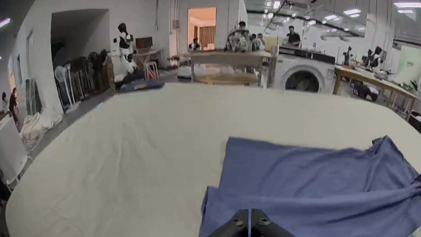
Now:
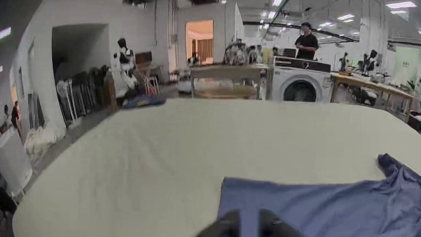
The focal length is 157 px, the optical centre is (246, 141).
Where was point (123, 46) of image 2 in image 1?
[124, 31]
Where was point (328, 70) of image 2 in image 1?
[331, 62]
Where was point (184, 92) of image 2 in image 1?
[184, 77]
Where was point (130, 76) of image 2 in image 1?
[129, 60]
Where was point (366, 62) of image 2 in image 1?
[370, 58]
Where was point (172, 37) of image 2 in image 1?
[173, 22]
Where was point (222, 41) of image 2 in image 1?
[225, 28]
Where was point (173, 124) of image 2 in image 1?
[171, 108]
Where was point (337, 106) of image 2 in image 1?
[338, 97]
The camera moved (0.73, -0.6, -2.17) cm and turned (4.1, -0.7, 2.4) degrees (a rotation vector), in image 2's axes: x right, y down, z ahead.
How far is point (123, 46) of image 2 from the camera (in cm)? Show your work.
Match in image 1: (124, 31)
Lens distortion: too large to triangulate
Estimated depth ≈ 233.7 cm
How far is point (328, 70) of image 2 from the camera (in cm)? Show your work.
Match in image 1: (331, 62)
Lens distortion: too large to triangulate
Estimated depth ≈ 133.5 cm
